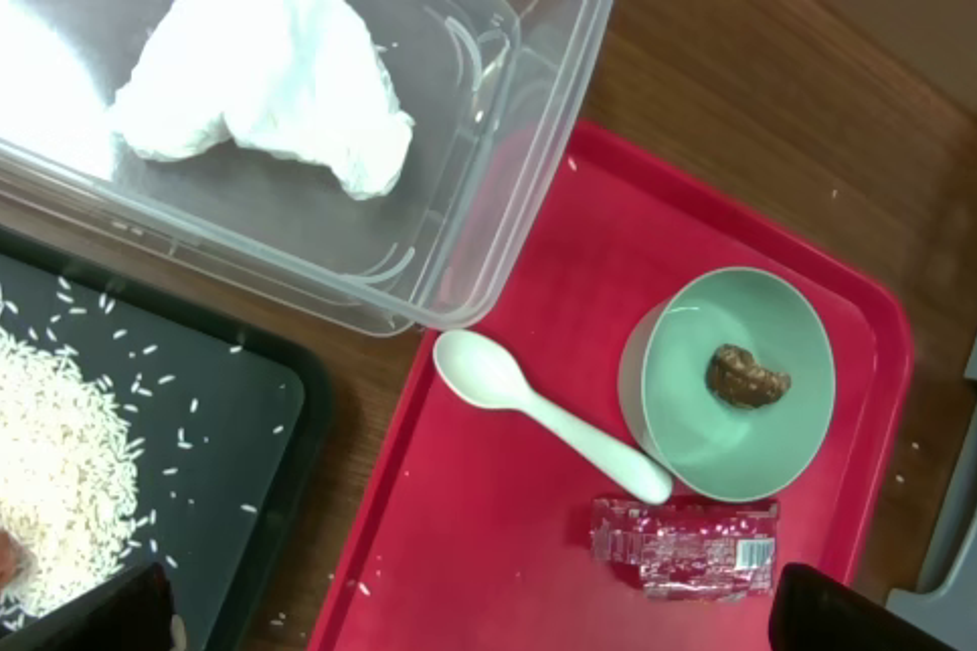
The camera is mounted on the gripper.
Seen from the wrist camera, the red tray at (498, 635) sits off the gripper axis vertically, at 205mm down.
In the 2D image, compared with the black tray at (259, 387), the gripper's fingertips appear lower.
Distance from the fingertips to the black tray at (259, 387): 237mm.
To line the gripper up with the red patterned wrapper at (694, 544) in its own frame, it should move 118mm right and 174mm down.
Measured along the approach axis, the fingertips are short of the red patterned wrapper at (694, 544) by 210mm.
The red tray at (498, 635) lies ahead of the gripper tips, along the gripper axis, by 175mm.
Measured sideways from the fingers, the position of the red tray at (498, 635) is 10mm right.
